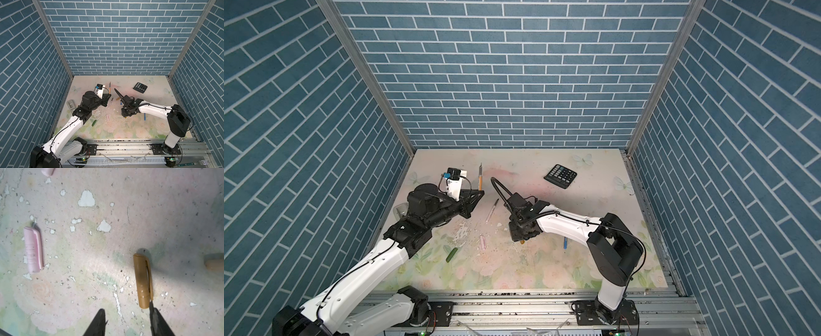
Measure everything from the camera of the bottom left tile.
Length of the pink cap seen at (x=33, y=249) (longest side)? [centimeters] No need to be exact.
Answer:
~6 cm
Need the closer of the pink cap seen at (x=33, y=249) and the brown cap seen at (x=143, y=280) to the camera.
Answer:
the brown cap
how wide would u say the brown cap seen at (x=143, y=280) is
[centimeters] No need to be exact.
Answer:
~2 cm
Length of the brown cap seen at (x=143, y=280) (longest side)? [centimeters] No need to be exact.
Answer:
~6 cm
